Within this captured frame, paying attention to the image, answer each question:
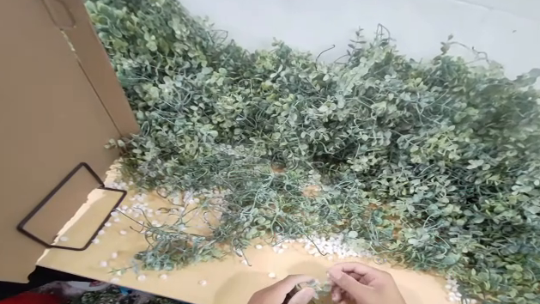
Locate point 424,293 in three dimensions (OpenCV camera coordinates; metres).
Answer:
(0.252, 0.301, 0.374)

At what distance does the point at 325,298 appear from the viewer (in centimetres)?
32.5

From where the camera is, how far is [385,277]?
318 millimetres

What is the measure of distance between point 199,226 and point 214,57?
1.467ft

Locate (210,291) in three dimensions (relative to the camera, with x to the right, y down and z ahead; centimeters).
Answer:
(-8.6, 26.1, 34.0)

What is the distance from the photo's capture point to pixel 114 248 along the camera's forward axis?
387 mm

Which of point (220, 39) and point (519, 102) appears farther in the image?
point (220, 39)

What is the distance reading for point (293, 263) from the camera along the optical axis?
15.30 inches

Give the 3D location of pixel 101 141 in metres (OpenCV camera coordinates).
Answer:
(-0.275, -0.016, 0.475)

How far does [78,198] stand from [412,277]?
0.581m

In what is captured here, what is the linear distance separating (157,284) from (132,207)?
177 mm

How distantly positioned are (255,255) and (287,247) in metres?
0.056

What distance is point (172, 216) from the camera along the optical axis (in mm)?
446

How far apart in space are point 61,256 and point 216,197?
25.6cm

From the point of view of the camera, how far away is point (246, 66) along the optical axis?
0.627m

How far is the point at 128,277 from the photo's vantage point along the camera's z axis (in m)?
0.347

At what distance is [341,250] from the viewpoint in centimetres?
41.8

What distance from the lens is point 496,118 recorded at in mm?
494

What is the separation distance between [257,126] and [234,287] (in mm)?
398
